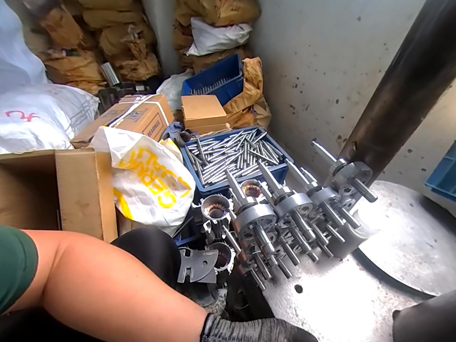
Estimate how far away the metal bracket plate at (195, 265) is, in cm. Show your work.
Edge pixels: (177, 277), (216, 277)
Real size ≈ 12.5 cm
Size in the image = 216 - 177 = 39 px
Focal length ≈ 210 px
Distance from the camera = focal length · real size / size in the image = 210 · 12.5 / 39 = 67.3 cm
